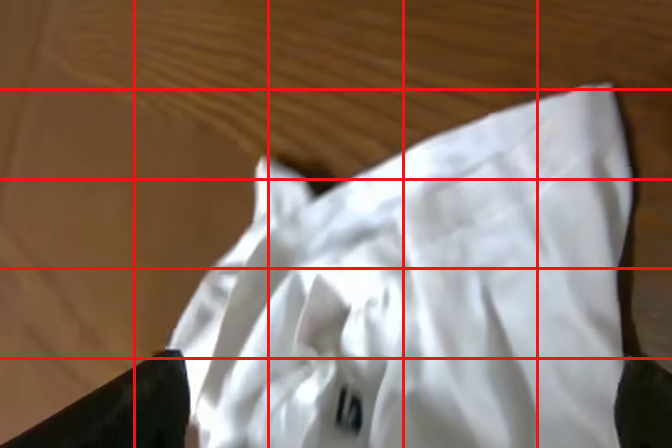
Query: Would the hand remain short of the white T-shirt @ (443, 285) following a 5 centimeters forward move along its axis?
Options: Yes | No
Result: Yes
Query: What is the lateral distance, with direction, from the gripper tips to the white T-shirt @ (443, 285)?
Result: 1.6 centimeters right
